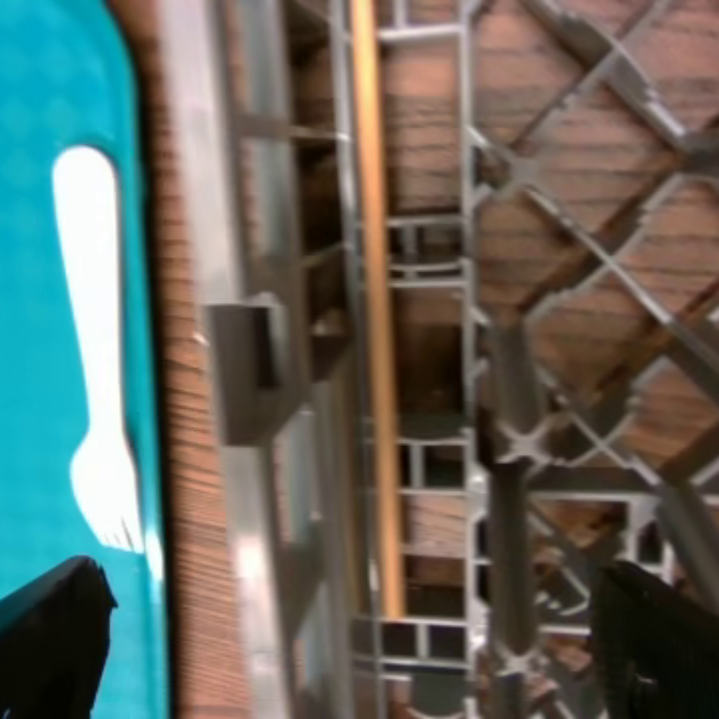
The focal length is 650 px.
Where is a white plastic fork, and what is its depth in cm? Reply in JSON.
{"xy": [84, 178], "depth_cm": 21.8}
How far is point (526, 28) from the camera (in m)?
0.183
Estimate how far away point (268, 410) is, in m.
0.143
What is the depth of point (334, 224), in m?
0.198
